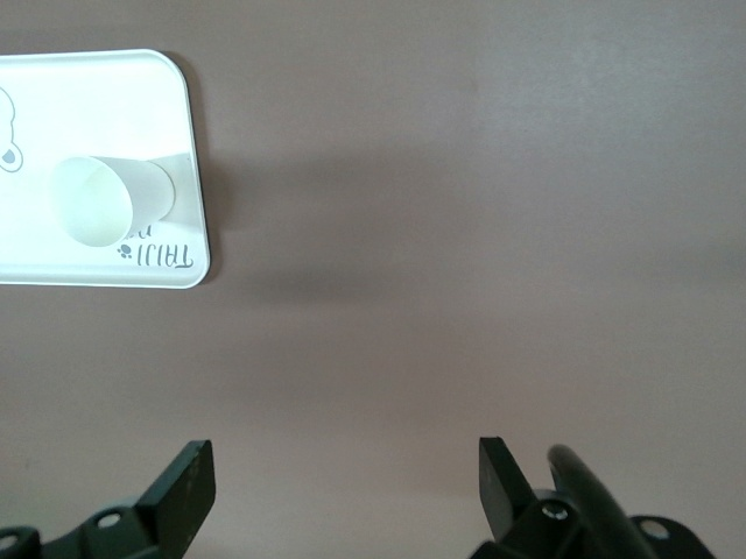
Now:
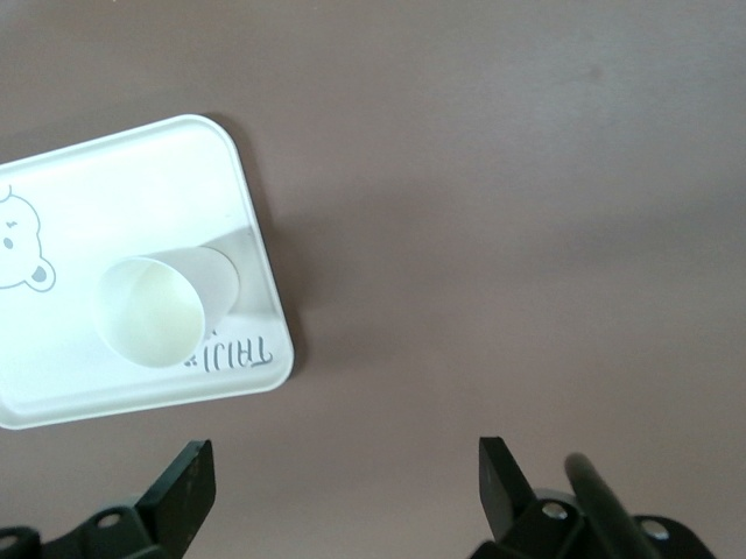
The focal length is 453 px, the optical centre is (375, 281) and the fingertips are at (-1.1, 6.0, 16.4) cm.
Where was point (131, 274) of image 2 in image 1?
[83, 170]
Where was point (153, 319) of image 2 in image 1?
[96, 210]
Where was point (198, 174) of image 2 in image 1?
[153, 101]
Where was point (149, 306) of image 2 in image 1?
[95, 199]
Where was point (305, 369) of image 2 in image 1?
[219, 278]
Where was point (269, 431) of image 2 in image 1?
[181, 323]
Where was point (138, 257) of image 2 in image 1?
[89, 157]
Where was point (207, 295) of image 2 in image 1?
[143, 200]
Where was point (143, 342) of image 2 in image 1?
[85, 227]
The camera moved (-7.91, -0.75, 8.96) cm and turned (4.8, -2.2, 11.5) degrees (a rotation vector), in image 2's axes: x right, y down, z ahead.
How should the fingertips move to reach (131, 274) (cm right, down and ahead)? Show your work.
In image 1: (83, 170)
Lens distortion: small, but there's too little parallax to triangulate reliably
Estimated depth ≈ 30.6 cm
Right of the camera ≈ -16.7 cm
Down from the camera ≈ -0.5 cm
Offset = (right, down, depth) - fingertips = (-16.7, -0.5, 30.6) - (-1.1, 6.0, 16.4) = (-15.6, -6.5, 14.2) cm
Would closing now pinch that exact spot? no
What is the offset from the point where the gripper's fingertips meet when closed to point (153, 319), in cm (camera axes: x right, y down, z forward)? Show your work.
In image 1: (96, 210)
Lens distortion: small, but there's too little parallax to triangulate reliably
Estimated depth ≈ 32.5 cm
Right of the camera ≈ -16.1 cm
Down from the camera ≈ 2.8 cm
Offset = (right, down, depth) - fingertips = (-16.1, 2.8, 32.5) - (-1.1, 6.0, 16.4) = (-15.0, -3.2, 16.1) cm
Would closing now pinch that exact spot? no
